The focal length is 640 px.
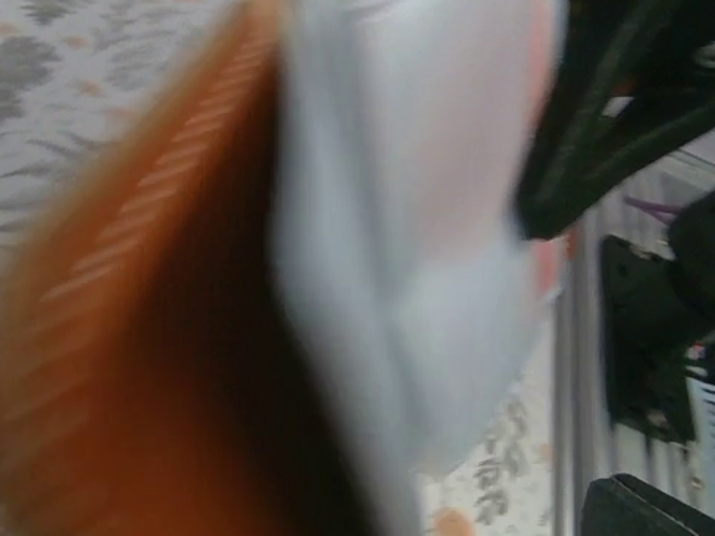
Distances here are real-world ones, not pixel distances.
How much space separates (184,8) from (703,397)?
0.586 metres

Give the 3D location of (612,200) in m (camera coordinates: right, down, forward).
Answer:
(0.257, -0.068, 0.686)

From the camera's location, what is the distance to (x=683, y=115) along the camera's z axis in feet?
0.515

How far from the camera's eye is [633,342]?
54.5 cm

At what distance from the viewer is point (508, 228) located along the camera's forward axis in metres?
0.131

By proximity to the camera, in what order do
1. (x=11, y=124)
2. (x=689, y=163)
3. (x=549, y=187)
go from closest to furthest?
(x=549, y=187)
(x=11, y=124)
(x=689, y=163)

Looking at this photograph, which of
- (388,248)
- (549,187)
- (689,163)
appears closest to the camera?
(388,248)

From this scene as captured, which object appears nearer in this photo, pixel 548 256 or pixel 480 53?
pixel 480 53

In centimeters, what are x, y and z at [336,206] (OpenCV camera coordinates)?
(-0.3, -0.9, 9.4)

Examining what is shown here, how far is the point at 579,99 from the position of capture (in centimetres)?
13.1

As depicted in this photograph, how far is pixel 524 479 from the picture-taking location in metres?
0.444

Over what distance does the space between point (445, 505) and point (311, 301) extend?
0.344 metres

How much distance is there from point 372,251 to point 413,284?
0.45 inches

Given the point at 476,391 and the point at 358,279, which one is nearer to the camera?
the point at 358,279

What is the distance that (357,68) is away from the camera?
84 millimetres

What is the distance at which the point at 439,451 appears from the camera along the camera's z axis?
126mm

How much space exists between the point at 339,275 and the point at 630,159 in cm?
8.4

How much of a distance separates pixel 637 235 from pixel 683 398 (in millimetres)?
188

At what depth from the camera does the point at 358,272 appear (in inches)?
3.97

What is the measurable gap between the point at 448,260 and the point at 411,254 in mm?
12

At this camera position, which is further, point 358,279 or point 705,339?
point 705,339

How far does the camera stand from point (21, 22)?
0.521m

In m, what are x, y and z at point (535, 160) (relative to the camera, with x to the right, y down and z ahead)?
(0.034, -0.021, 0.131)
